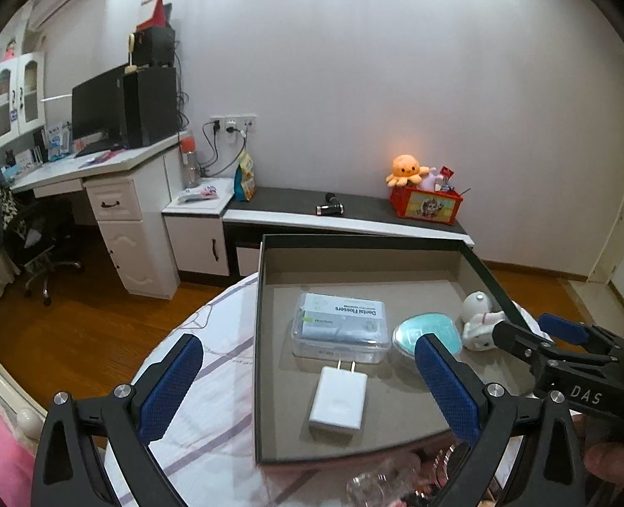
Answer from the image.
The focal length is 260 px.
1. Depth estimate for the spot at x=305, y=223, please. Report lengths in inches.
about 41.0 in
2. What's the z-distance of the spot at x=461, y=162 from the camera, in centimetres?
about 118.9 cm
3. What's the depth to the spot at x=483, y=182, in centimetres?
about 123.8 cm
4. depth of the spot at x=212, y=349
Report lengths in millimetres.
about 222 mm
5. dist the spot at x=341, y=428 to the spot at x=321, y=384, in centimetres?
about 4.0 cm
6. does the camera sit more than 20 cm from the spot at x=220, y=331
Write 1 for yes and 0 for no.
1
